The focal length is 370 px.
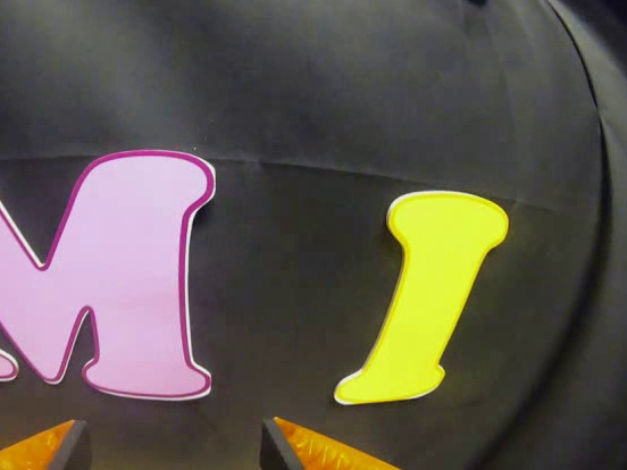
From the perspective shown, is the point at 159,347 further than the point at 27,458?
Yes

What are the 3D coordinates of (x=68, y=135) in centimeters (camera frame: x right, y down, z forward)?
(-20.3, -10.8, 25.9)

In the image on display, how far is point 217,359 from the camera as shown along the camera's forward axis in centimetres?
34.5

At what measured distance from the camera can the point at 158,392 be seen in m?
0.337

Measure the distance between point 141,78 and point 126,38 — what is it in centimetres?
5.4

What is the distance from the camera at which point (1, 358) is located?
0.912 ft

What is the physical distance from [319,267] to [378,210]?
0.082 m

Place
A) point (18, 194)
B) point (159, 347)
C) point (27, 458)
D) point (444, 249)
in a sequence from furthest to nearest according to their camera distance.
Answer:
1. point (444, 249)
2. point (159, 347)
3. point (18, 194)
4. point (27, 458)

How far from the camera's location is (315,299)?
1.152 ft

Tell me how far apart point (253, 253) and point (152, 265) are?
92 mm

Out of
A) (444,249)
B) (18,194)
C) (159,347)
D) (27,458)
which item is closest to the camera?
(27,458)

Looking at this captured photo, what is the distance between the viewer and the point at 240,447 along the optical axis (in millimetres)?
406

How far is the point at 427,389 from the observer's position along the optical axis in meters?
0.441

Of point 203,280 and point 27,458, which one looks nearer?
point 27,458

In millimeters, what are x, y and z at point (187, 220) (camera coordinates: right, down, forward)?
(-106, -15, 298)

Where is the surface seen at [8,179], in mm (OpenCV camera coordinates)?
(-268, -69, 246)

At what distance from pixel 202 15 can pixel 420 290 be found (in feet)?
1.204

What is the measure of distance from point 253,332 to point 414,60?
0.357 metres

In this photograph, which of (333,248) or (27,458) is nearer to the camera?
(27,458)

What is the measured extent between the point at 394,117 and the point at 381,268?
16.4cm

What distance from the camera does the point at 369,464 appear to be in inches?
4.04

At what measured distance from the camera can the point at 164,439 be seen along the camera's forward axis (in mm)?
375

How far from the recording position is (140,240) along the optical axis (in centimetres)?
29.1
